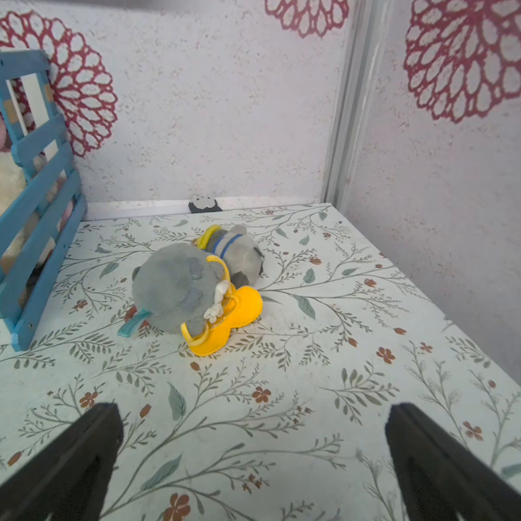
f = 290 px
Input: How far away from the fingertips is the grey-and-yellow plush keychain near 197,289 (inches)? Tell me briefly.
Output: Roughly 6.5 in.
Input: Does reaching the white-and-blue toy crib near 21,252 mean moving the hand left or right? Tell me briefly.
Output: Easy: left.
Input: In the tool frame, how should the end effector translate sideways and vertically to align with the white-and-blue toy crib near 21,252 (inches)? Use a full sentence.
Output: It's 8.8 in to the left and 1.3 in down in the gripper's frame.
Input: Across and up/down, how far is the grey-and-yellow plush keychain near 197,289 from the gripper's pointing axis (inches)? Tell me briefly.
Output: You'd move 2.0 in to the left and 1.9 in down.
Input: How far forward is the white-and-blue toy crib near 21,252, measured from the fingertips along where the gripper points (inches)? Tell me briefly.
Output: Roughly 7.3 in.
